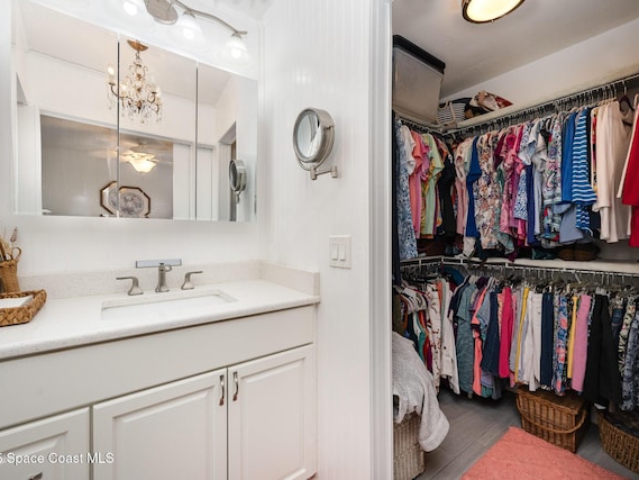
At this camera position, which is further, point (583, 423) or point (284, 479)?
point (583, 423)

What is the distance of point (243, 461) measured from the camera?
114cm

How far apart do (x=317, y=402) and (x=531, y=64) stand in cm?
267

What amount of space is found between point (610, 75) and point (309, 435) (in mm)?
2337

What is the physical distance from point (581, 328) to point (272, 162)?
6.26 ft

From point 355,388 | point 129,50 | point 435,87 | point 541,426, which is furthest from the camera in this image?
point 435,87

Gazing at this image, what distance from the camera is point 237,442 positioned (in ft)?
3.67

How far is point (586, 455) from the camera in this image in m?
1.58

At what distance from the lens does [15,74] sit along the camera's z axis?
3.87 ft

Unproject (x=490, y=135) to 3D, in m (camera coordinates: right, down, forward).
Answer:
(1.14, -0.70, 1.95)

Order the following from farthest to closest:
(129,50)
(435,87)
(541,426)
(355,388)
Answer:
(435,87)
(541,426)
(129,50)
(355,388)

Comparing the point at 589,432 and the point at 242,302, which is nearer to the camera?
the point at 242,302

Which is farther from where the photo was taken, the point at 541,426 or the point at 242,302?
the point at 541,426

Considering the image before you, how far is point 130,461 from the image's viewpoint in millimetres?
939

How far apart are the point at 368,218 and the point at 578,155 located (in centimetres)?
129

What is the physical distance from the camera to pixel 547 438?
1679mm

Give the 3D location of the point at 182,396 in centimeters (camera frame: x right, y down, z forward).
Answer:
(-48, 55, 102)

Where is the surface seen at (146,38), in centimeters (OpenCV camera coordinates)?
(-88, -102, 148)

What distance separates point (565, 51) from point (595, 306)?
1704mm

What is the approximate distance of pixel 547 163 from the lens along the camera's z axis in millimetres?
1640

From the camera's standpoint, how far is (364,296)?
3.59 ft

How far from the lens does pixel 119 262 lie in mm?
1414

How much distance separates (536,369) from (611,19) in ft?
6.82
